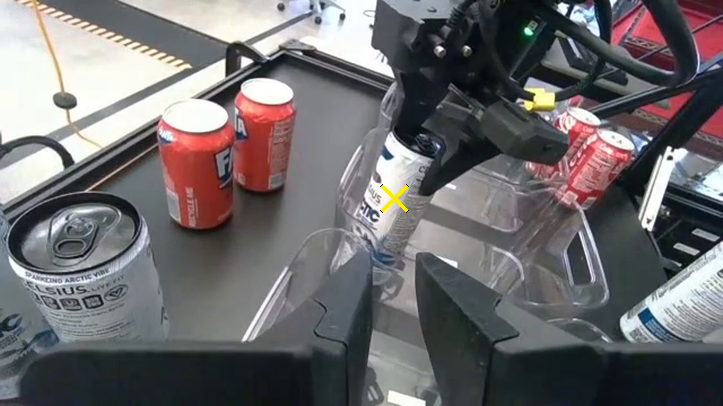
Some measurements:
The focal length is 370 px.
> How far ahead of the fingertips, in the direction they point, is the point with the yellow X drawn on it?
191 mm
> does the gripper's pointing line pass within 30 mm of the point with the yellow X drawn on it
No
